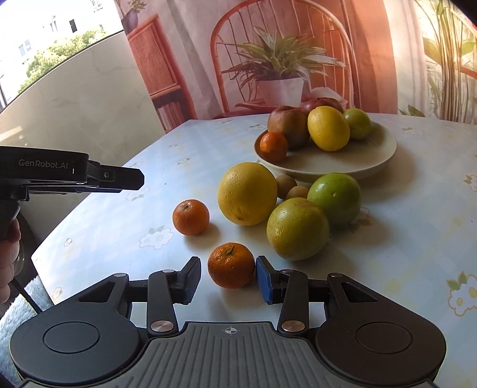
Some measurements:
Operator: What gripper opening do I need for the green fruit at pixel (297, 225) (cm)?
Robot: Something like 4.4 centimeters.
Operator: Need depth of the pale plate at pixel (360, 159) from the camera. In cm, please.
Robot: I'd estimate 23.7 centimeters.
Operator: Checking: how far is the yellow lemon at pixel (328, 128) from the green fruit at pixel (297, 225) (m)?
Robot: About 0.158 meters, straight-line.
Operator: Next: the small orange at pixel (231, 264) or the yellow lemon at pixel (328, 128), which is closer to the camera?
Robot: The small orange, it seems.
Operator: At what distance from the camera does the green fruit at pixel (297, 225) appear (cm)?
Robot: Approximately 14.5 centimeters.
